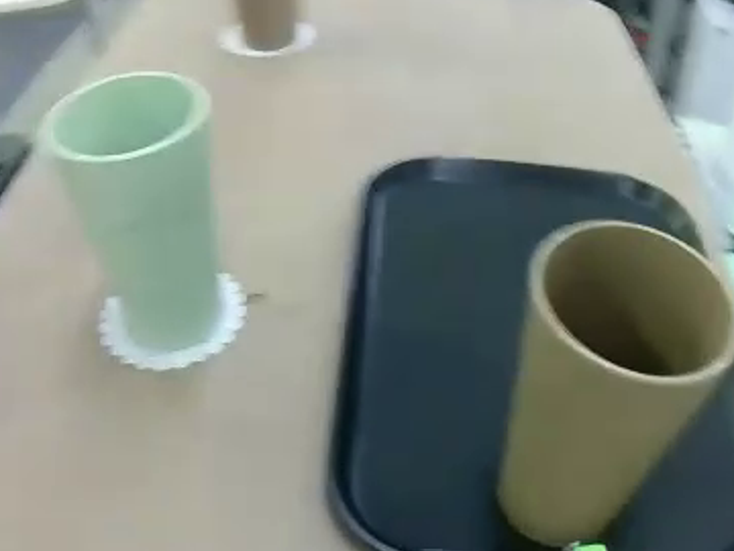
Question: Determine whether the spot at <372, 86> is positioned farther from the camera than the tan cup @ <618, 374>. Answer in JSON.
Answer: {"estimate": true}

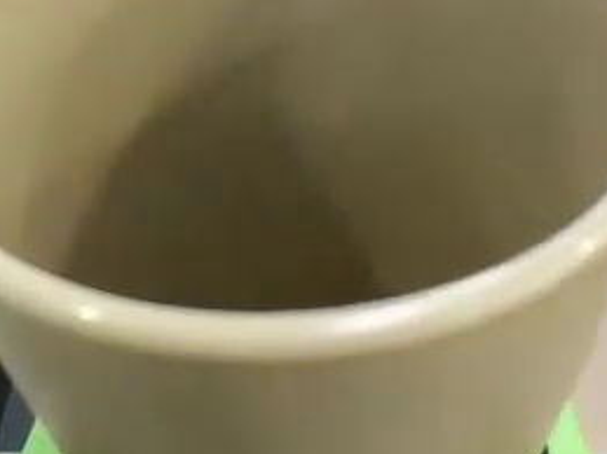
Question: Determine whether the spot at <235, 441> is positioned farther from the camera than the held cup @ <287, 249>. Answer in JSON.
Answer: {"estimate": false}

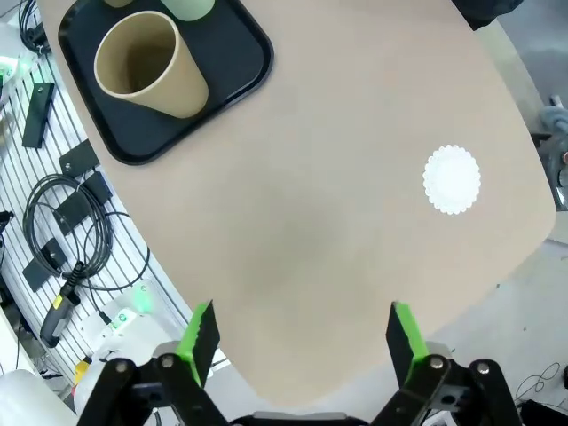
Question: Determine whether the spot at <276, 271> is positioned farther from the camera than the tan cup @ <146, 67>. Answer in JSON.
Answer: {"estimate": true}

